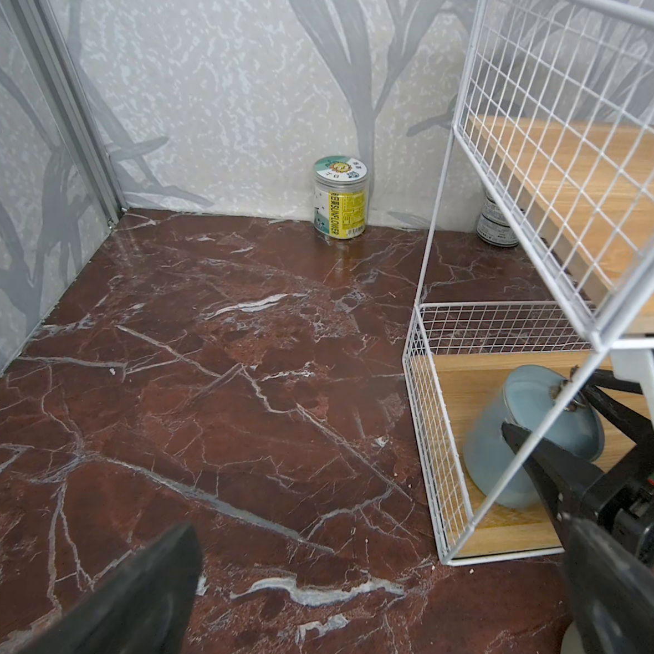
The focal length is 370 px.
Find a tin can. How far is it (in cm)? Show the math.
Location: (340, 174)
Edges: (315, 197), (366, 197)
Size in pixels = 366 - 315 = 51 px
Physical size ≈ 7.3 cm
Distance = focal length × physical size / size in pixels = 370 × 7.3 / 51 = 53.0 cm
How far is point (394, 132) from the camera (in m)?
0.549
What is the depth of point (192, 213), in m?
0.572
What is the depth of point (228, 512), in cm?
30.4
